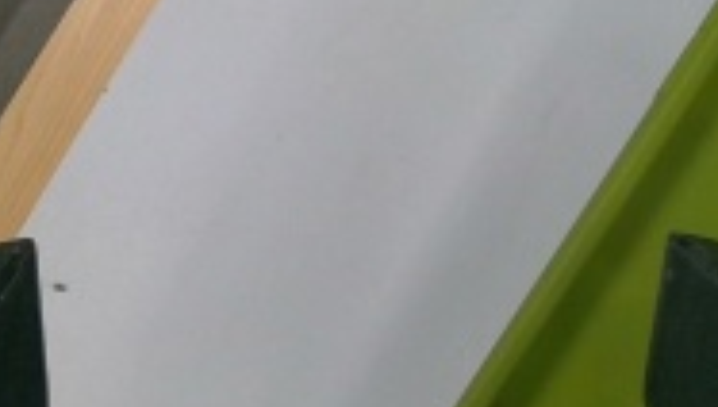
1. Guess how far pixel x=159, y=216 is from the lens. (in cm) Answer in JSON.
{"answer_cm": 35}
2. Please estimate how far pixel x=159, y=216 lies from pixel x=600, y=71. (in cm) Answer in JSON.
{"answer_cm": 18}
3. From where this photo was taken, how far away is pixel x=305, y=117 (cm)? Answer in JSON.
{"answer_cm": 34}
